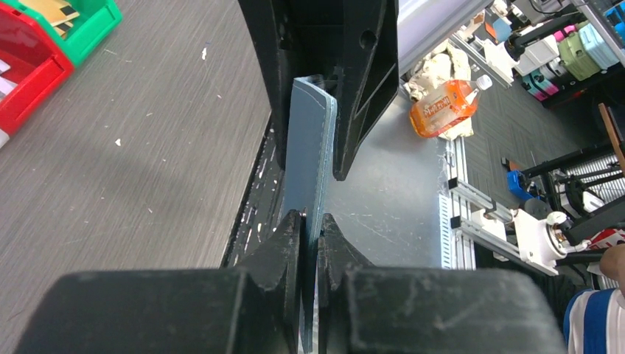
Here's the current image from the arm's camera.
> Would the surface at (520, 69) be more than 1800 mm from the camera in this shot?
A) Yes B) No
A)
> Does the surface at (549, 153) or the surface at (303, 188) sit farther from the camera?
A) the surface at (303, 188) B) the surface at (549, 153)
B)
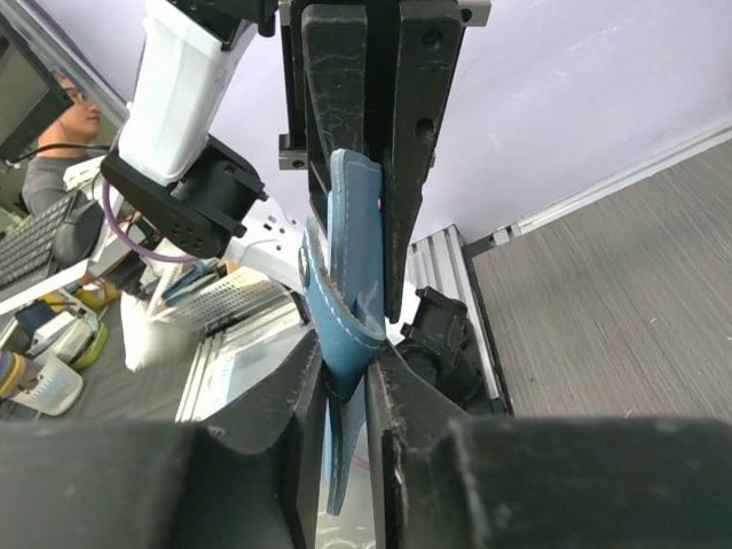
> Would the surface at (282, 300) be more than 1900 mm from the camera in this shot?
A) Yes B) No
B)
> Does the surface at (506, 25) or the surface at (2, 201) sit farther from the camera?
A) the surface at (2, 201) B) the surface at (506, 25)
A)
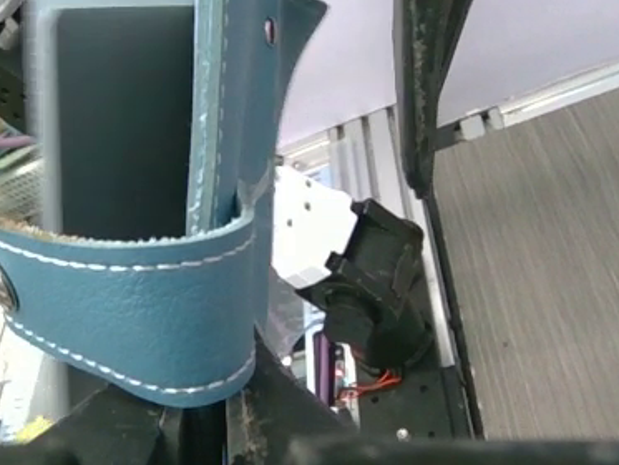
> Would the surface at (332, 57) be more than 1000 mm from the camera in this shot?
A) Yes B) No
B)
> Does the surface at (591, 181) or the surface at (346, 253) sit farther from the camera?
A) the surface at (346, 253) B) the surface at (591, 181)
B)
